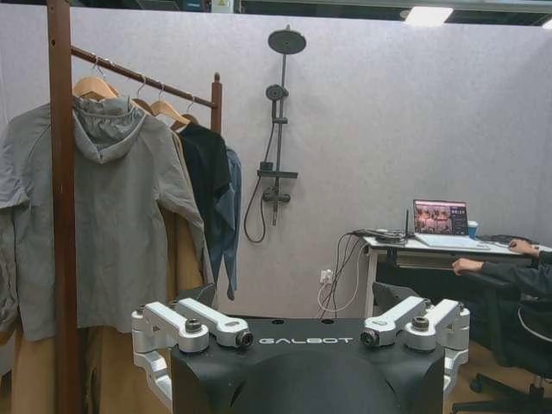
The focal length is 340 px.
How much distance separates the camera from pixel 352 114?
2343 millimetres

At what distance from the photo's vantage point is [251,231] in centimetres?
244.3

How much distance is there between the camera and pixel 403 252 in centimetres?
192.0

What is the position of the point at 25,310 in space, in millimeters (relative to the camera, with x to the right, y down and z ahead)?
(-700, 278, 933)

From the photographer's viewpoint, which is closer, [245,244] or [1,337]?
[1,337]

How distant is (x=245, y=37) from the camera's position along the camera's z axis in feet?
7.61

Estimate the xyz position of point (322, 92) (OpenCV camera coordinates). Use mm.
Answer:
(307, -816, 2338)

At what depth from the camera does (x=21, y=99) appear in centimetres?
241.1

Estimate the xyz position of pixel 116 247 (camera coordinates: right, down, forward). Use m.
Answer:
(-0.463, 0.107, 0.974)

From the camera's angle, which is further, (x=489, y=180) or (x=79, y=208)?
(x=489, y=180)

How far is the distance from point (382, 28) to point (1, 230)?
238.7 cm

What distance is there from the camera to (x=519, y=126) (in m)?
2.31

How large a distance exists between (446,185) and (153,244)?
81.94 inches

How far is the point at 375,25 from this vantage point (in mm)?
2168

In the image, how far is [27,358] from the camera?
3.152 feet

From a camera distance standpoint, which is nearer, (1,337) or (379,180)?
(1,337)

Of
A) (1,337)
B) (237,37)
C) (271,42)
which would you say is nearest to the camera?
(1,337)

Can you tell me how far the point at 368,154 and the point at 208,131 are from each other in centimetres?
144.9

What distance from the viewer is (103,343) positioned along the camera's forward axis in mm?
1044

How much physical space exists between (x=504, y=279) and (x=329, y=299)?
1259 millimetres

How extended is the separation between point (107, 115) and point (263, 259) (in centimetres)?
168.4

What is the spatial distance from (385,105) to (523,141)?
0.99 metres

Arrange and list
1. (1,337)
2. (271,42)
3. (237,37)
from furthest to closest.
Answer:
(237,37), (271,42), (1,337)
